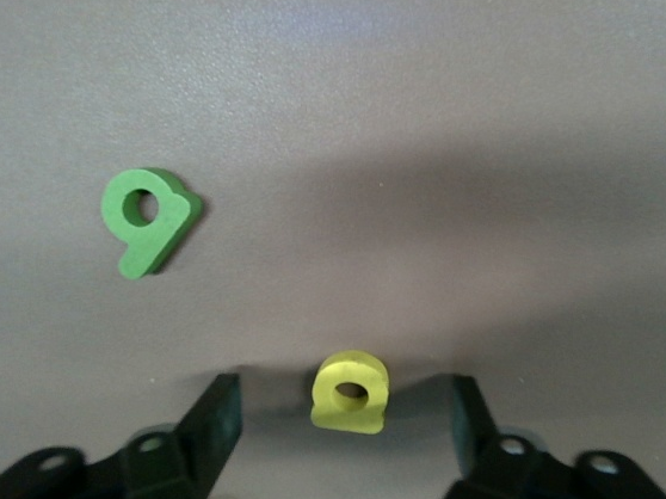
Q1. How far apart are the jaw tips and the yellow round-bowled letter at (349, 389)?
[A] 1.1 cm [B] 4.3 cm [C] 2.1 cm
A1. [A]

